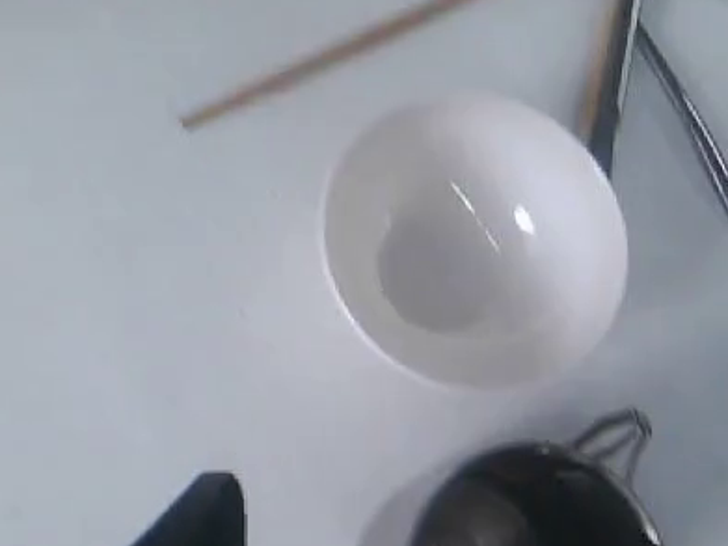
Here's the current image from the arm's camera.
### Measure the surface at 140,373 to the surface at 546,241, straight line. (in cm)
15.6 cm

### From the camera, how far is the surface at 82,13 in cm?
36.4 cm

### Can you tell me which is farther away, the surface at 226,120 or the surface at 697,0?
The surface at 697,0

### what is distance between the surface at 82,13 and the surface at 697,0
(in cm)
28.0 cm

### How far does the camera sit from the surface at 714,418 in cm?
36.7 cm

